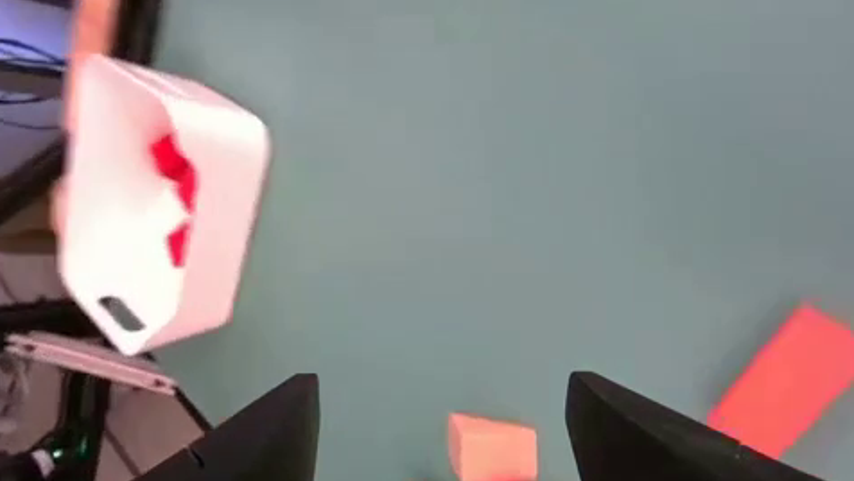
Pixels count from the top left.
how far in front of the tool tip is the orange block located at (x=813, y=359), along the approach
~107 millimeters.

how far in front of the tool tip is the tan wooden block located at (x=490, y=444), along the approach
~174 millimeters.

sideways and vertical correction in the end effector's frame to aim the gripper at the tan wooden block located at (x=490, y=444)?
Right 37 millimeters; down 127 millimeters.

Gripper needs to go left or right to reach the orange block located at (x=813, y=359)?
Right.

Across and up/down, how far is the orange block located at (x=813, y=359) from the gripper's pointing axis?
Right 149 millimeters; down 44 millimeters.

